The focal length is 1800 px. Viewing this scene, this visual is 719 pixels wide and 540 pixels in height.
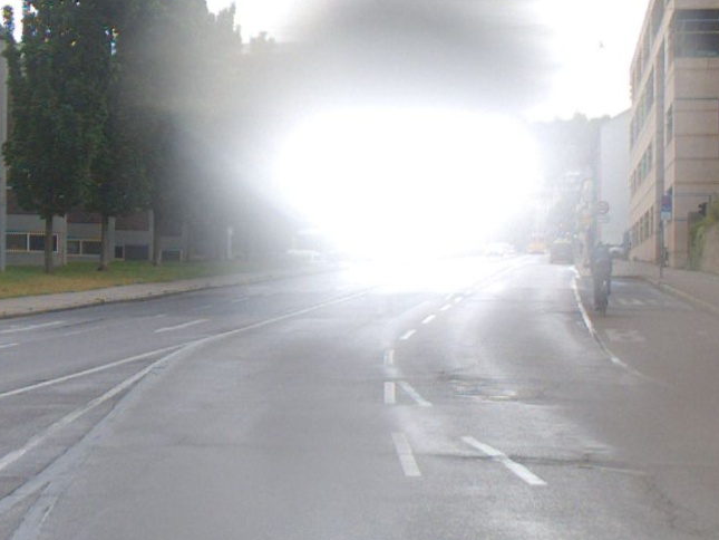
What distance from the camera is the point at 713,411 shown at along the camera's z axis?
17448mm

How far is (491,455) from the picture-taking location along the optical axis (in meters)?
13.4

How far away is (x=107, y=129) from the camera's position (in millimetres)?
78455

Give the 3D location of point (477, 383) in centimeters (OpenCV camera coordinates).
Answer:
(132, 121, 2041)

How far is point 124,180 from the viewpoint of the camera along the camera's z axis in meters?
78.7

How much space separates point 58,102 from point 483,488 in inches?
2318

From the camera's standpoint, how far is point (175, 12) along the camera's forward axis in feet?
258

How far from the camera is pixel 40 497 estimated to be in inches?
432

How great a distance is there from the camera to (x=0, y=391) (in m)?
19.8

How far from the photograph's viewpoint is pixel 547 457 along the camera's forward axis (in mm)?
13189

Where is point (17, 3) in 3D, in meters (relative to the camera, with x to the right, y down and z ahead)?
(-13.30, -9.86, 69.11)

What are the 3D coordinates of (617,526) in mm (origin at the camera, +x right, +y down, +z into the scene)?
(1429, 1360, 10238)

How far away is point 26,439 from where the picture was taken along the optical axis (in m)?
14.5
